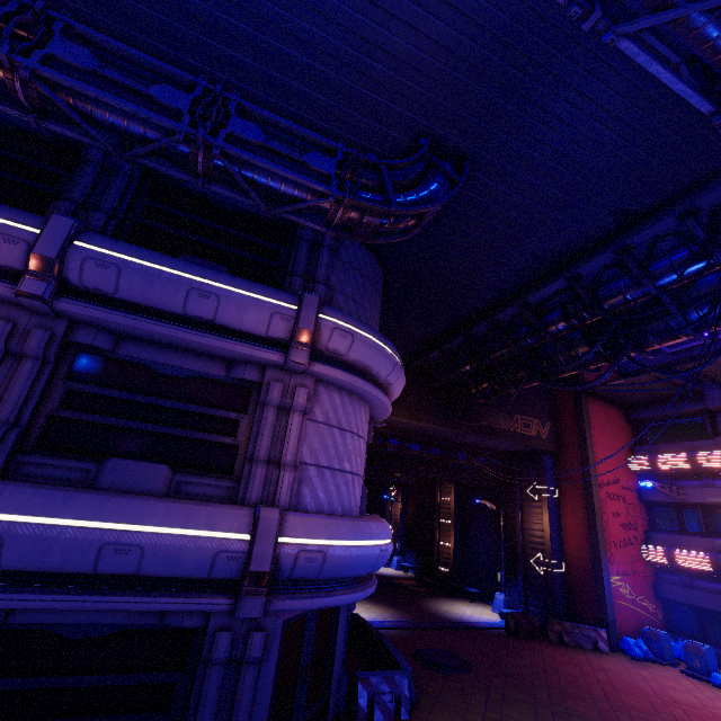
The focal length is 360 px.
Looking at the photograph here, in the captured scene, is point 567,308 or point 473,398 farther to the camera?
point 473,398

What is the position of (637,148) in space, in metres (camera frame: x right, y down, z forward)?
(5.93, -4.55, 7.73)

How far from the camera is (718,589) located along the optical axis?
17047 millimetres

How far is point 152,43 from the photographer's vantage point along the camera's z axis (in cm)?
691

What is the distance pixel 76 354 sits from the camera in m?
7.26

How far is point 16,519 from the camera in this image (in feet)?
17.5

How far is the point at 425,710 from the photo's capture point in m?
9.86

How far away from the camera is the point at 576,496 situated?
20.2 metres

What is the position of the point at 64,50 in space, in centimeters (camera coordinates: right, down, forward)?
(-430, -452, 525)

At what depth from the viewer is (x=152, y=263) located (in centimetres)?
721

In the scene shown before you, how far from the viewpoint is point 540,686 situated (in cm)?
1219

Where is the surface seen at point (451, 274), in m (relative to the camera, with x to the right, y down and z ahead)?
(3.14, -2.98, 12.47)

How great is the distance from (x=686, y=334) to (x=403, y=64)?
10.1 metres

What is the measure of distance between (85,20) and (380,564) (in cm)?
1256

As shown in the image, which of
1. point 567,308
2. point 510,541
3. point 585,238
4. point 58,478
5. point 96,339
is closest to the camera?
point 58,478

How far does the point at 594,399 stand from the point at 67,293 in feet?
82.2

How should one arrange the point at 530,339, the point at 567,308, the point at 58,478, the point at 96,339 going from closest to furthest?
the point at 58,478 → the point at 96,339 → the point at 567,308 → the point at 530,339

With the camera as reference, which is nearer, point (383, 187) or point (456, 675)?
point (383, 187)

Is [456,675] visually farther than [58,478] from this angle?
Yes

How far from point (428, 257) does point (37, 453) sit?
10.9m

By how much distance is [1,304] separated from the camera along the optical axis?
21.9 ft

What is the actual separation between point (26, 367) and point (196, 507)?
4.04 meters

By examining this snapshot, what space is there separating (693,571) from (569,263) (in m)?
17.8
